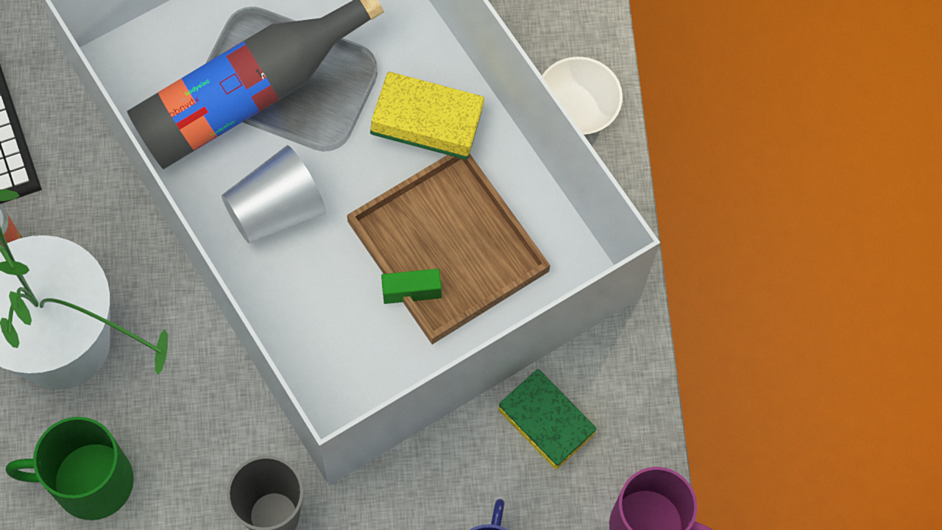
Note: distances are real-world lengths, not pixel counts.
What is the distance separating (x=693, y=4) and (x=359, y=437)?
1372 mm

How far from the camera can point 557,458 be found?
1823 millimetres

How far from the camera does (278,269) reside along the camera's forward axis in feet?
6.27

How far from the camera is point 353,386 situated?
1.87 metres

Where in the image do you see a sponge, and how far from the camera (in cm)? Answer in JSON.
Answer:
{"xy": [427, 115], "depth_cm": 192.8}

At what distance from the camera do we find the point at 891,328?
267.7 centimetres

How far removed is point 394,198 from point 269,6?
0.29 metres

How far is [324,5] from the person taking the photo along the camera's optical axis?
202.8 cm

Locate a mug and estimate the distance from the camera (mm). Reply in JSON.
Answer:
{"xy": [79, 468], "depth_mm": 1828}

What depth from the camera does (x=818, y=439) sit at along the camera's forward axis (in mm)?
2612

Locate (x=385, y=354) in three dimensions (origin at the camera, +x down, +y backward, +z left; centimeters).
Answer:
(9.7, -188.1, 9.2)

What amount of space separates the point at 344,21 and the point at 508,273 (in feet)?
1.09

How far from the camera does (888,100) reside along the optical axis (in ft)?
9.23

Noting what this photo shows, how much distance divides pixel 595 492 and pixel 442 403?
0.19 meters

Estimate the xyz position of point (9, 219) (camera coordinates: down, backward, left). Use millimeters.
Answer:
(-47, -1799, 479)

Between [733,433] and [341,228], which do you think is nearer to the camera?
[341,228]

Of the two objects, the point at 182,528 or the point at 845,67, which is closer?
the point at 182,528

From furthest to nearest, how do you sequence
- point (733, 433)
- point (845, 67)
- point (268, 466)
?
point (845, 67) → point (733, 433) → point (268, 466)

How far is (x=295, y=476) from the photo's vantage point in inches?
68.05
